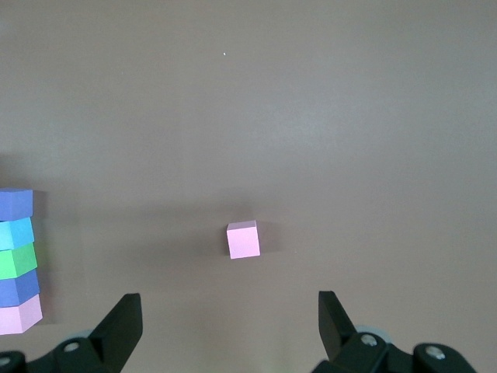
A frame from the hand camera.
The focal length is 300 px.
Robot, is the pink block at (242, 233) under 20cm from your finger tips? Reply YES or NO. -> NO
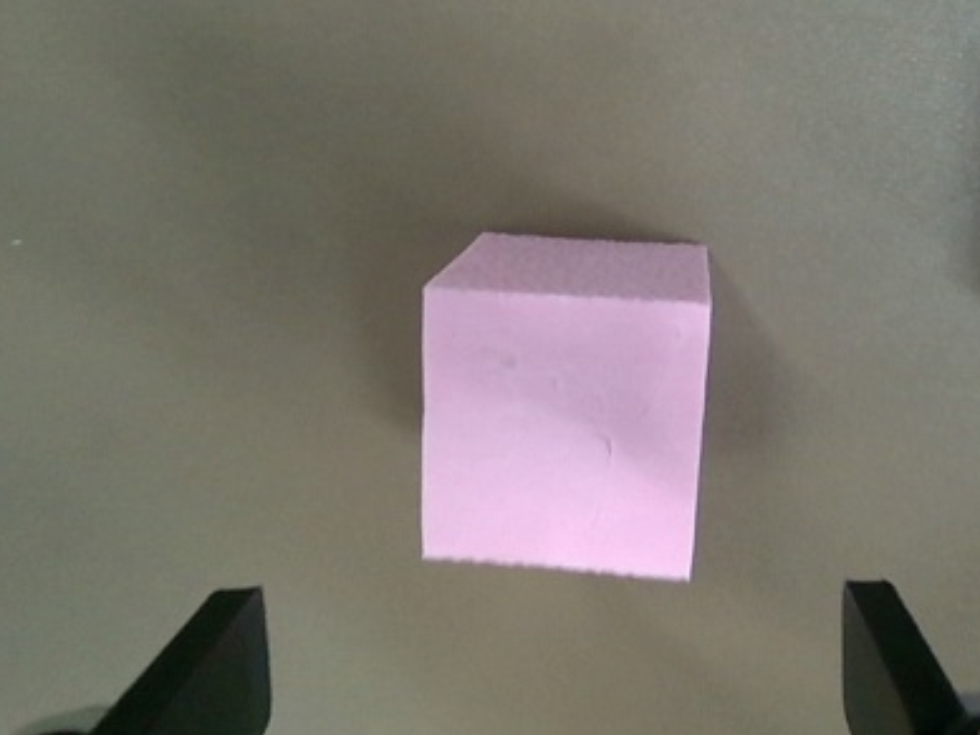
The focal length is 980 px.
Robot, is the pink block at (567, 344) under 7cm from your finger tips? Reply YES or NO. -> YES
